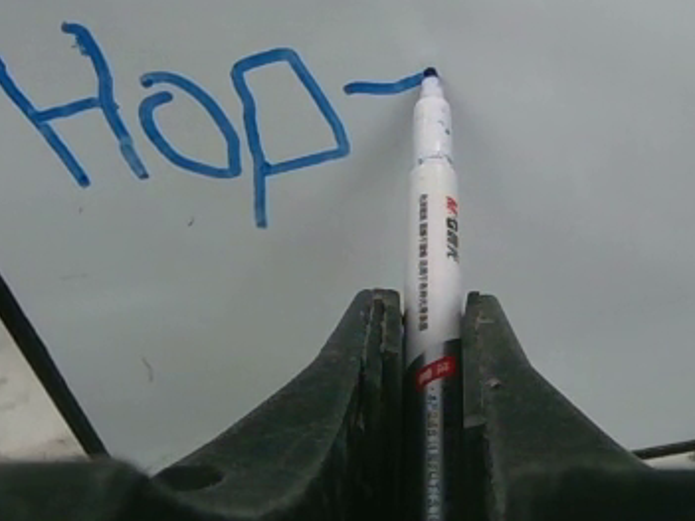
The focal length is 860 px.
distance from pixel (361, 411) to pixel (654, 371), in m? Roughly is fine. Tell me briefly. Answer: The actual distance between pixel (361, 411) and pixel (654, 371) is close to 0.20 metres.
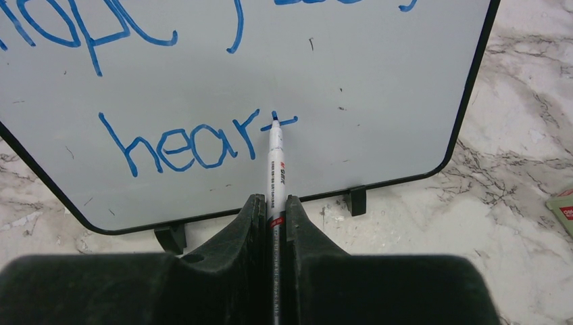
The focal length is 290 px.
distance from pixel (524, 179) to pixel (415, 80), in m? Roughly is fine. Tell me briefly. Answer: The actual distance between pixel (524, 179) and pixel (415, 80) is close to 0.18 metres.
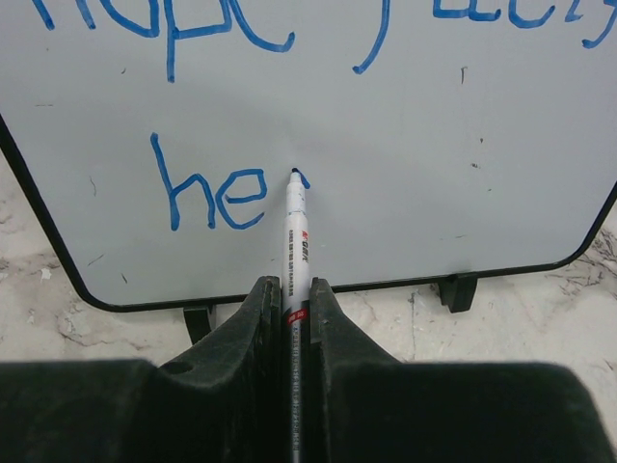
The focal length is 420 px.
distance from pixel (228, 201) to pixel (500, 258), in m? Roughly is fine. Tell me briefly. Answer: The actual distance between pixel (228, 201) and pixel (500, 258) is close to 0.16 metres.
